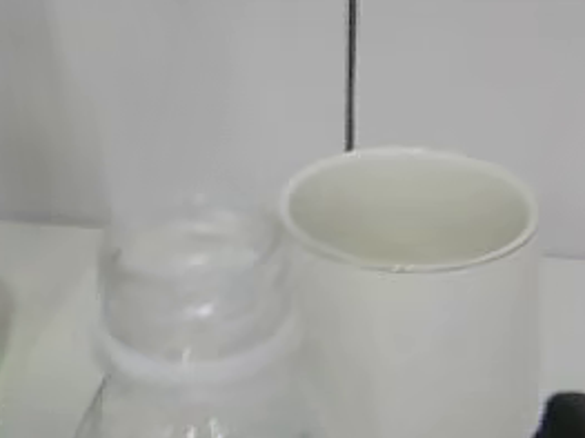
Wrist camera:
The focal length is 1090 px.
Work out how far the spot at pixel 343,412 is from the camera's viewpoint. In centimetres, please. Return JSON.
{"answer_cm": 33}
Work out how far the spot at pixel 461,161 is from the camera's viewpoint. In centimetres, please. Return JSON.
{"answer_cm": 36}
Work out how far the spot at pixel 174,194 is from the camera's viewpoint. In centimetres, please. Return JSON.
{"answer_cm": 48}
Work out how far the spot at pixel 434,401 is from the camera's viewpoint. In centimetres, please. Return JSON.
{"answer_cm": 32}
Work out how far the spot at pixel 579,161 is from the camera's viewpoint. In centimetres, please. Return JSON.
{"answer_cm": 43}
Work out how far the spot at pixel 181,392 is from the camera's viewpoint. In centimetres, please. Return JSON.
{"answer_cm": 16}
